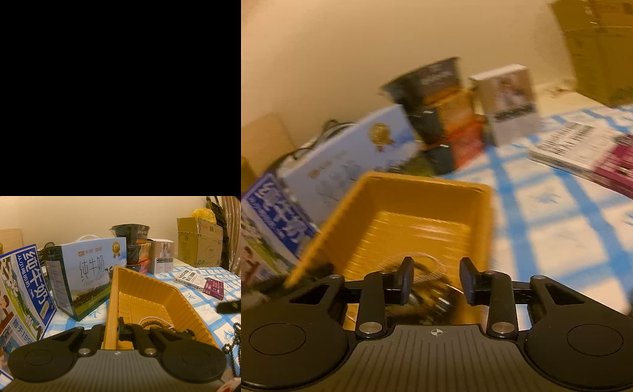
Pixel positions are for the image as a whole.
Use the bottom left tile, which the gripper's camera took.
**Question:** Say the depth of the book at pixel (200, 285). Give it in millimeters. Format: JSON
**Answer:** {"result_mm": 396}

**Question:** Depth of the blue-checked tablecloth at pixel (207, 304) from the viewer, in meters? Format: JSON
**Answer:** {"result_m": 0.302}

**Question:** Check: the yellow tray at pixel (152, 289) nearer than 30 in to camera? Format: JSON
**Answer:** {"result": true}

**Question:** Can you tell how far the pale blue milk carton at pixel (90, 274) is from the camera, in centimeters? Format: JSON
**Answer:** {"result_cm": 29.0}

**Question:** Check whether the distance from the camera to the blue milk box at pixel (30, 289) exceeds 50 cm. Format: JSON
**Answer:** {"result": false}

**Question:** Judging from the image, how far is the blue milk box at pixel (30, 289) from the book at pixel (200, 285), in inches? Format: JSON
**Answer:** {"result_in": 23.9}

